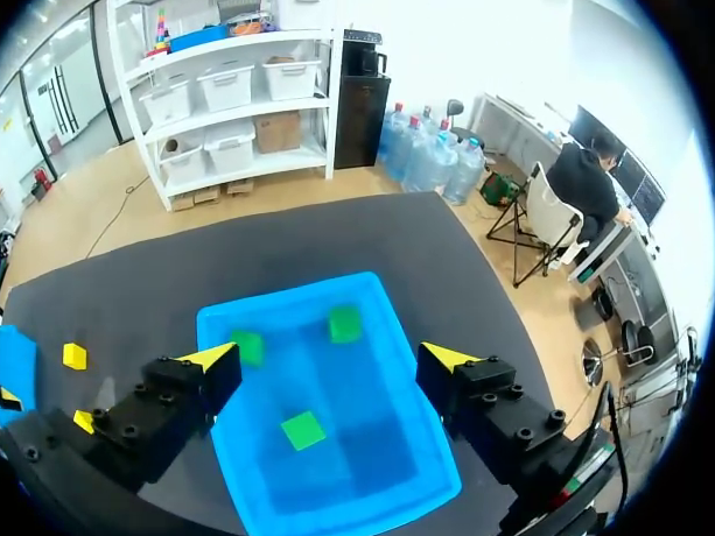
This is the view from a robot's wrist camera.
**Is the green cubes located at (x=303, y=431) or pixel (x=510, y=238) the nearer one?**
green cubes located at (x=303, y=431)

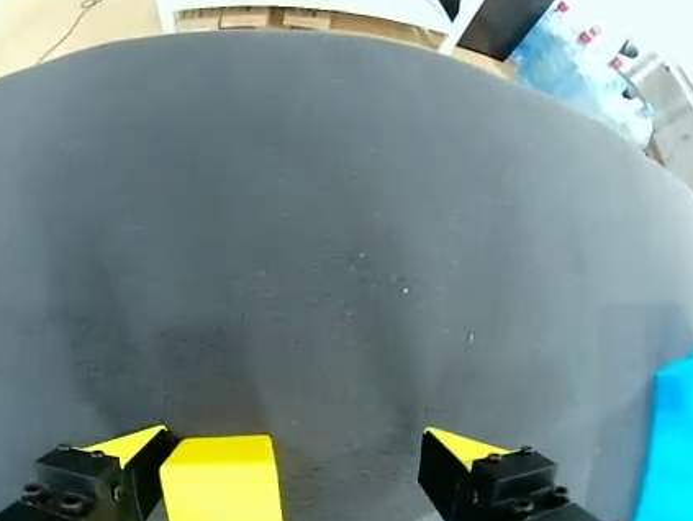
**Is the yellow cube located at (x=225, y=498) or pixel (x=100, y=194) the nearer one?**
yellow cube located at (x=225, y=498)

